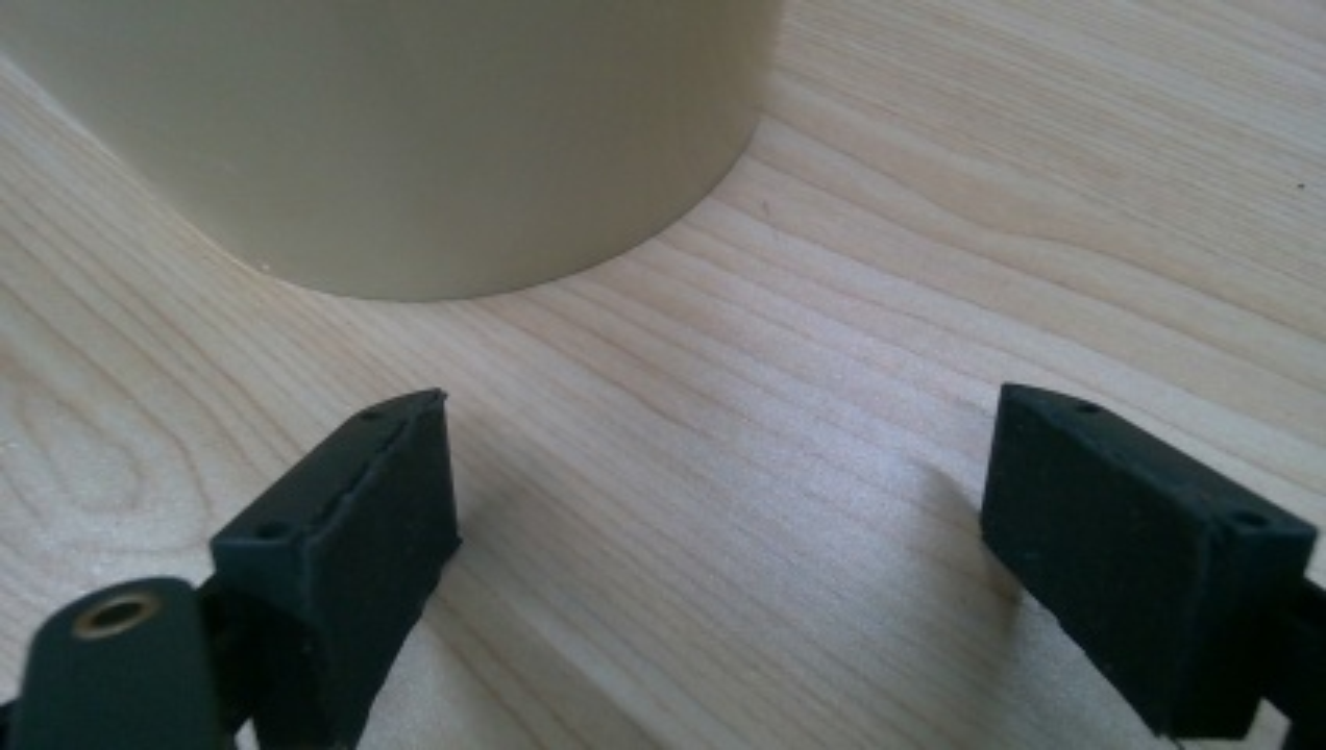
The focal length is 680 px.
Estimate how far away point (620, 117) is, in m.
0.099
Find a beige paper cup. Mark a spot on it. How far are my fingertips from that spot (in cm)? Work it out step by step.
Where the fingertips would meet: pixel (715, 414), depth ≈ 11.2 cm
Beige paper cup: pixel (420, 148), depth ≈ 9.0 cm
Forward = object depth - fingertip depth = 9.0 - 11.2 = -2.2 cm
Right of the fingertips ≈ -4.1 cm
Down from the fingertips ≈ -3.7 cm
Straight-line distance = √(forward² + right² + down²) = √((-2.2)² + (-4.1)² + (-3.7)²) = 5.9 cm
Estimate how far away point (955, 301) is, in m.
0.121
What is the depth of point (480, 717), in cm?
8.9
